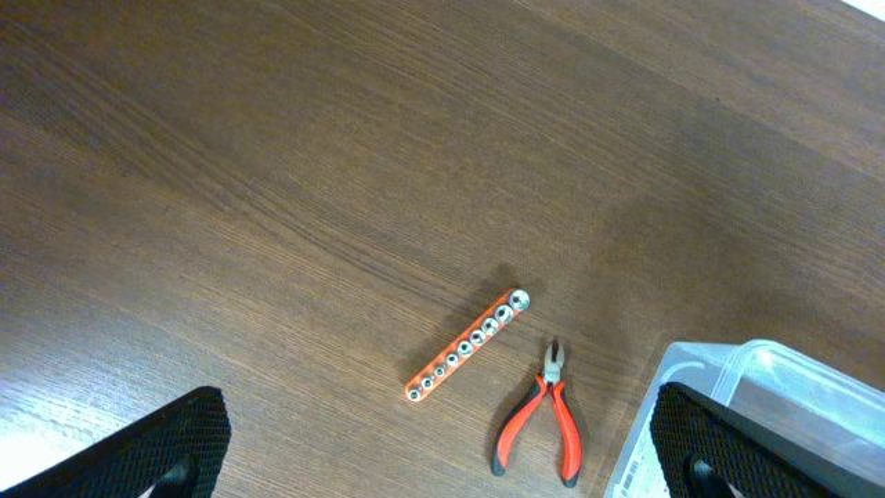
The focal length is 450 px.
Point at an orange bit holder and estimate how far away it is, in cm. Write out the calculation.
Position in the image: (419, 389)
Opposite edges: (408, 399), (524, 292)
Size in the image = sqrt((524 - 408)^2 + (399 - 292)^2) = 158 px
Real size: about 12.3 cm
Distance from the camera = focal length * real size / size in the image = 450 * 12.3 / 158 = 35.0 cm
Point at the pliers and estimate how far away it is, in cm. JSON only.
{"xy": [548, 382], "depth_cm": 35.5}
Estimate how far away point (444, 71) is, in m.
0.384
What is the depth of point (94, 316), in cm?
34.2
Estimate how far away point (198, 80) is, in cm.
36.7
